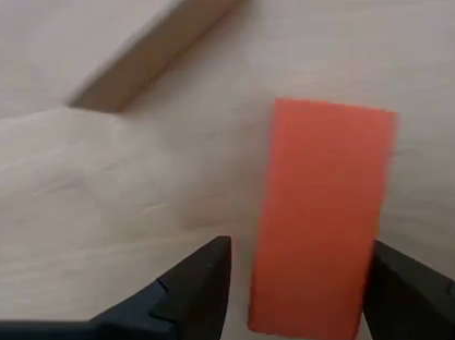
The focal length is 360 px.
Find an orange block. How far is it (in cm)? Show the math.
Location: (334, 138)
Edge pixels: (306, 336), (336, 105)
Size in pixels = sqrt((336 - 306)**2 + (336 - 105)**2) = 233 px
Physical size ~ 6.1 cm
Depth = focal length * physical size / size in pixels = 360 * 6.1 / 233 = 9.4 cm
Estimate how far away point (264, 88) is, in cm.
11.6
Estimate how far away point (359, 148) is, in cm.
8.9
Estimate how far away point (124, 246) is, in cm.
12.4
